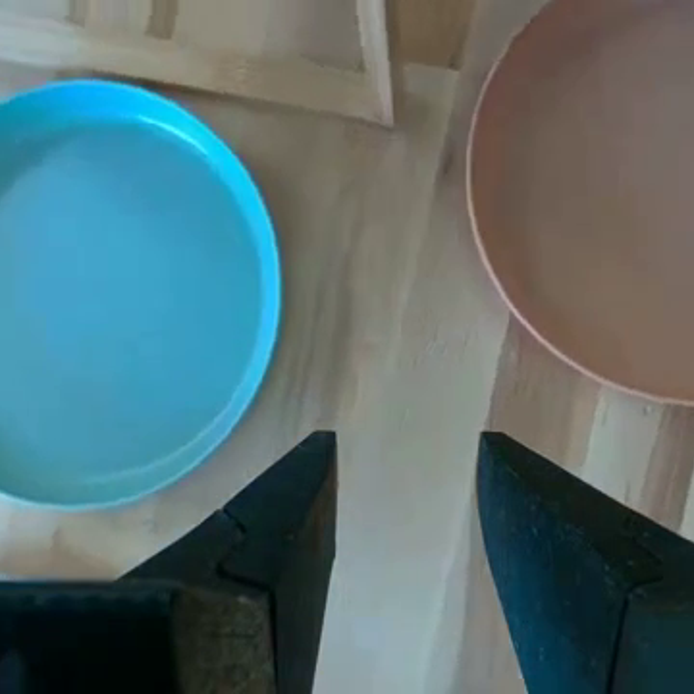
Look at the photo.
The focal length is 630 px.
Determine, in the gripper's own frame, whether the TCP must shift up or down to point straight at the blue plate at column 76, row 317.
You'd move down.
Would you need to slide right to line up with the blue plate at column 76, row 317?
No
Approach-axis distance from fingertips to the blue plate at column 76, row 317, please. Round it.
7 in along the approach axis.
